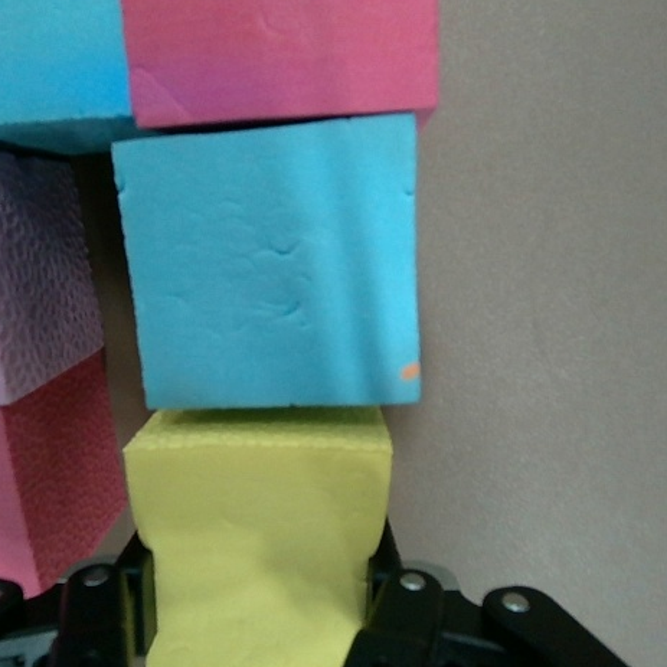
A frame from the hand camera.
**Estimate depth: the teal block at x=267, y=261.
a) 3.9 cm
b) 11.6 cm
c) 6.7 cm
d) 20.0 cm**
b

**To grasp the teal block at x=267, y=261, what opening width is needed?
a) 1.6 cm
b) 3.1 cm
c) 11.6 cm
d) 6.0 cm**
d

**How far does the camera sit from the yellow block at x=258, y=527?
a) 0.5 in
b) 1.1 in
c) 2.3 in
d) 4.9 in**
d

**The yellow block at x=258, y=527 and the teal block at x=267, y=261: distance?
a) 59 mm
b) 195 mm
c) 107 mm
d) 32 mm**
a

